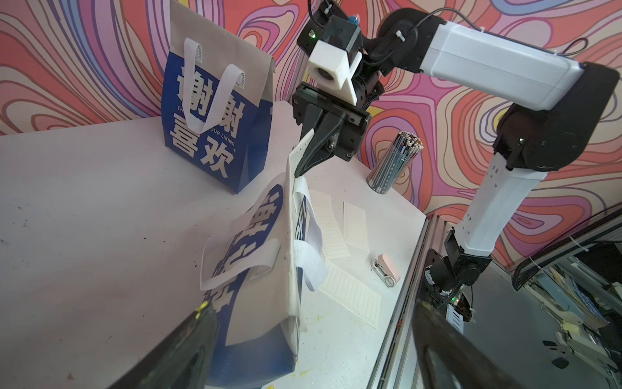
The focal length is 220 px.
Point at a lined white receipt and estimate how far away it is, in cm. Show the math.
Location: (342, 287)
Opposite edges: (343, 306), (360, 282)
Span in pixels = sqrt((360 - 343)^2 + (306 - 282)^2) = 29 px
Real span ≈ 6.3 cm
Depth = focal length * real span / span in pixels = 220 * 6.3 / 29 = 47.8 cm
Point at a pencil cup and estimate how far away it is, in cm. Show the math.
Location: (407, 146)
Opposite edges: (372, 188), (414, 136)
Span in pixels = sqrt((414 - 372)^2 + (188 - 136)^2) = 67 px
Real span ≈ 19.7 cm
Depth = focal length * real span / span in pixels = 220 * 19.7 / 67 = 64.7 cm
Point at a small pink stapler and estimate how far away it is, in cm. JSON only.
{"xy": [383, 265], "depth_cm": 49.4}
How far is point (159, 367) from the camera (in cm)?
6.3
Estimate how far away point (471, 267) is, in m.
0.450
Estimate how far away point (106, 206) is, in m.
0.364
